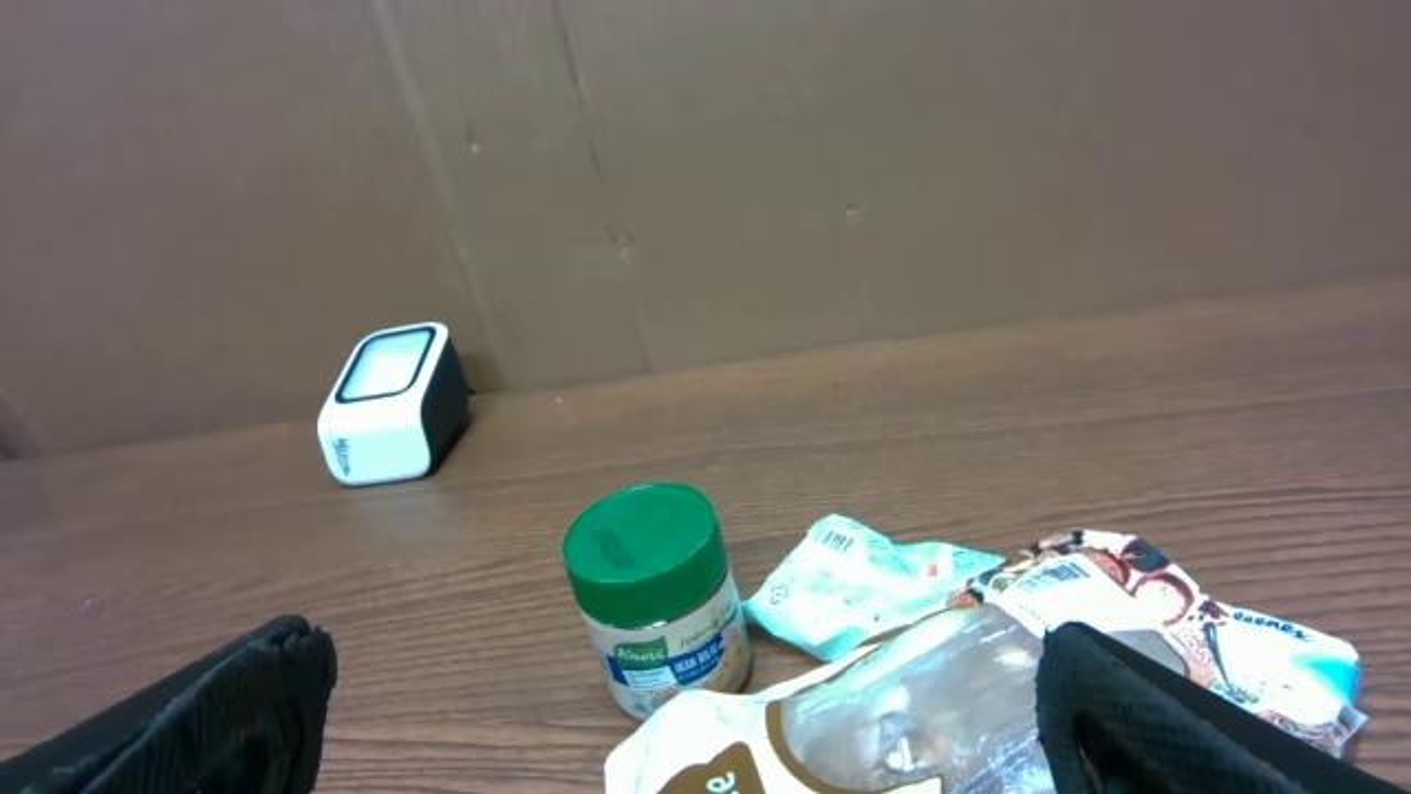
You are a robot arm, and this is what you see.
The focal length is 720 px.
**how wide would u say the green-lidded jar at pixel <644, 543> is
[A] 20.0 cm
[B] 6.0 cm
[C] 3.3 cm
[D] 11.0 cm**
[B]

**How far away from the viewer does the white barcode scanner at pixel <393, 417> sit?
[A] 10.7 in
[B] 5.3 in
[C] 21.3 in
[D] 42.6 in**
[C]

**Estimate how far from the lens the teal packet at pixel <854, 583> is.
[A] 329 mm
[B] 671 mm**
[A]

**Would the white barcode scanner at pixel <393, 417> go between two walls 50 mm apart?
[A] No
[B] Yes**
[A]

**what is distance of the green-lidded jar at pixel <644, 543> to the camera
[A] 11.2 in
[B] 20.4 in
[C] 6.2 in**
[A]

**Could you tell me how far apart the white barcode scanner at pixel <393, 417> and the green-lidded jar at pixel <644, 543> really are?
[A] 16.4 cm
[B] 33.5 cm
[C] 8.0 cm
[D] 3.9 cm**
[B]

